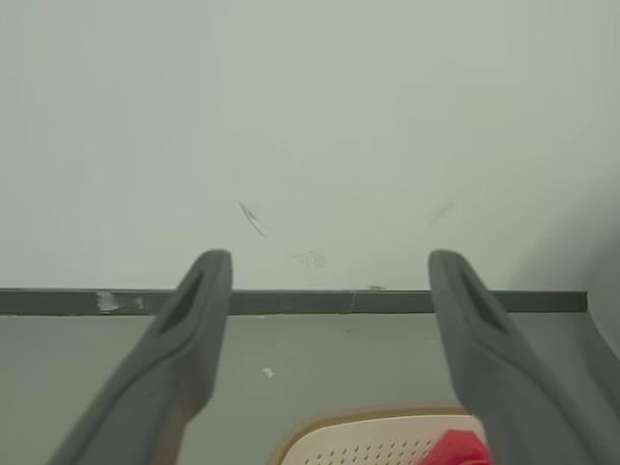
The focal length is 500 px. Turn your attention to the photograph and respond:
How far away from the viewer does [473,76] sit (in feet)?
1.793

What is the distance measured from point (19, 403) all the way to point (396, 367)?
0.458 meters

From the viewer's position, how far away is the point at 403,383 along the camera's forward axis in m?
0.667

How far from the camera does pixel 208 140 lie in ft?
1.885

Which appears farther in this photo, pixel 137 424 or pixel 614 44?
pixel 614 44

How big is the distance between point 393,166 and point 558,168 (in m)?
0.223

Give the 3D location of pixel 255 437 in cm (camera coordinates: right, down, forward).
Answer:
(-6.2, 23.5, 59.1)

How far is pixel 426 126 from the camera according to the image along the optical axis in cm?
58.3

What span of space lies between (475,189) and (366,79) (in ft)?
0.718

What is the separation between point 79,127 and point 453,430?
1.639 feet

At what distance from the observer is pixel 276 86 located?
0.539 m

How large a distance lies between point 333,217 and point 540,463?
0.595m

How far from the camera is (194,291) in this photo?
0.096 metres

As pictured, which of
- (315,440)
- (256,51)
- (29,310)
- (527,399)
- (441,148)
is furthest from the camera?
(29,310)

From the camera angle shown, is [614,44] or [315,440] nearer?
[315,440]

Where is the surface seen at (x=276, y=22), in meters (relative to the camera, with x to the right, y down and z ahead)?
(-0.034, -0.213, 0.497)

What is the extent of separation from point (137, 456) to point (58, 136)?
0.568 meters

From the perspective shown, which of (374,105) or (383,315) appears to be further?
(383,315)

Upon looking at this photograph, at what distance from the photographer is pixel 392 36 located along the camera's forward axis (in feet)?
1.682

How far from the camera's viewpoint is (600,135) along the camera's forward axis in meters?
0.604

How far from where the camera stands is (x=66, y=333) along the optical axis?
678mm

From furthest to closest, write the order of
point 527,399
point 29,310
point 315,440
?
1. point 29,310
2. point 315,440
3. point 527,399

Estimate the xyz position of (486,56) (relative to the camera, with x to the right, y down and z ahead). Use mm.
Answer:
(196, -195, 532)
